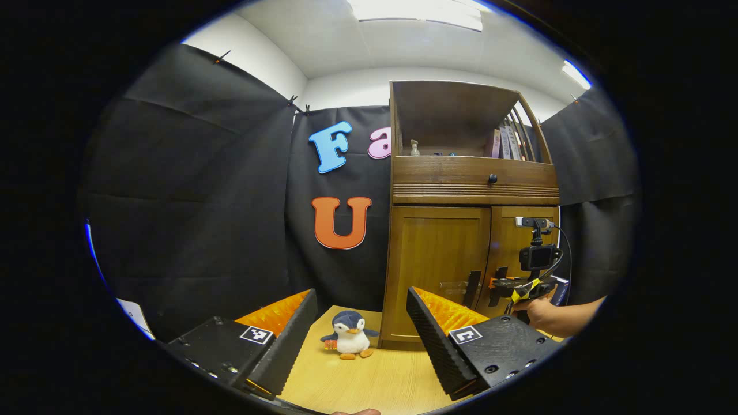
Measured from the camera, the shoe cabinet located at (473, 190) is 44cm away.
Measured from the camera, point (484, 134) is 82cm away.
Measured from the camera, point (360, 196) is 97cm away.
Measured from the camera, point (315, 277) is 96cm away.
Measured from the camera, point (238, 153) is 68cm away.
Measured from the camera, point (310, 123) is 106cm away.
